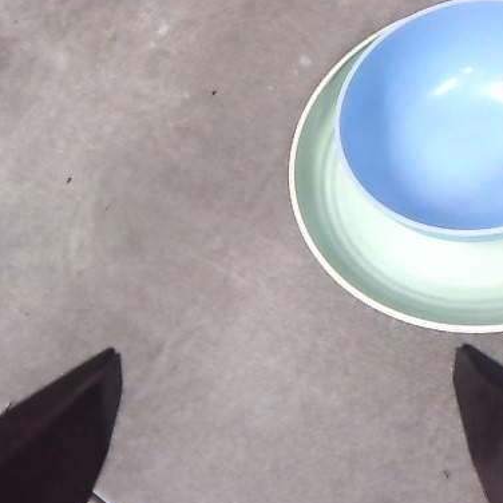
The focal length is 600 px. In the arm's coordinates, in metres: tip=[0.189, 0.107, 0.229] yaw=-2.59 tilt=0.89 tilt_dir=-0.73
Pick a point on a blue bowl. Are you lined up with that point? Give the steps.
Blue bowl: pixel (480, 110)
Where the gripper would land, going straight down: (427, 462)
Error right in the image: about 0.052 m
Error up in the image: about 0.193 m
Image right, in the arm's axes = (cos(yaw), sin(yaw)) = (cos(-2.59), sin(-2.59)) = (-0.852, -0.524)
Image up, in the arm's axes = (-sin(yaw), cos(yaw)) = (0.524, -0.852)
Move = error right * image right + error up * image up = 0.052 * (-0.852, -0.524) + 0.193 * (0.524, -0.852) = (0.057, -0.192) m
New position = tip + move = (0.189, 0.107) + (0.057, -0.192) = (0.246, -0.085) m
Distance to move = sqrt(0.057^2 + (-0.192)^2) = 0.200 m
Lined up (within 0.02 m)? 0.200 >= 0.02, so no
